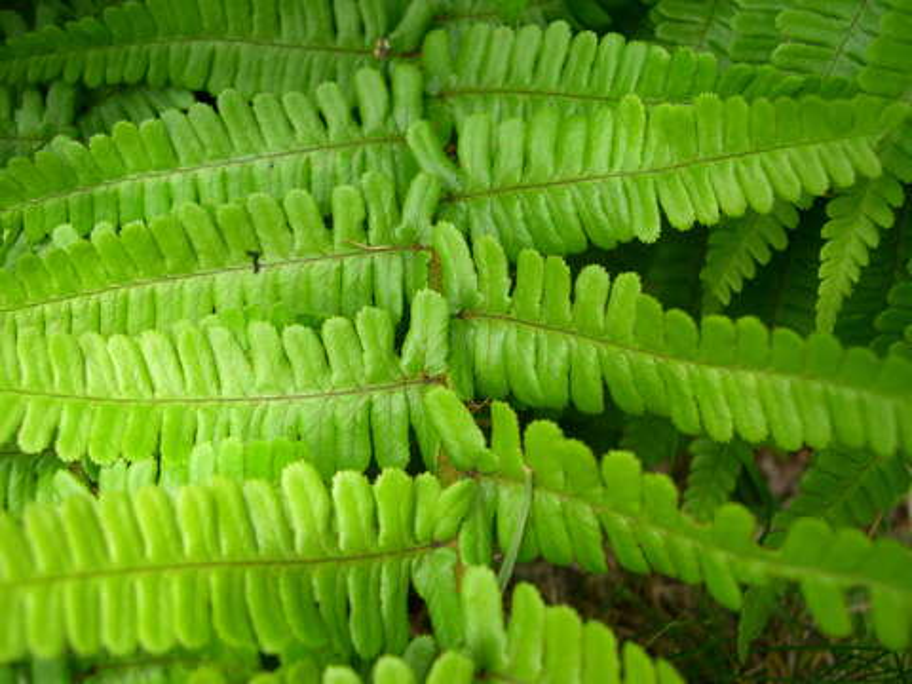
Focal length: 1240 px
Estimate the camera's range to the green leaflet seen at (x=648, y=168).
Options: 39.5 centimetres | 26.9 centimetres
26.9 centimetres

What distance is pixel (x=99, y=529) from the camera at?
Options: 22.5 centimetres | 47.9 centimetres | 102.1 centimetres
22.5 centimetres

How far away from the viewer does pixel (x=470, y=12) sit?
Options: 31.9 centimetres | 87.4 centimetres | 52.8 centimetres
31.9 centimetres

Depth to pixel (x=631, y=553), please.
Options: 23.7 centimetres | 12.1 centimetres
23.7 centimetres

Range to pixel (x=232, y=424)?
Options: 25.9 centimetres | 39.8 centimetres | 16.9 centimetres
25.9 centimetres

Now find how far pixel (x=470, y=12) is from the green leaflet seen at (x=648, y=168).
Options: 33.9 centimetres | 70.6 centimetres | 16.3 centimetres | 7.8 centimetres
7.8 centimetres

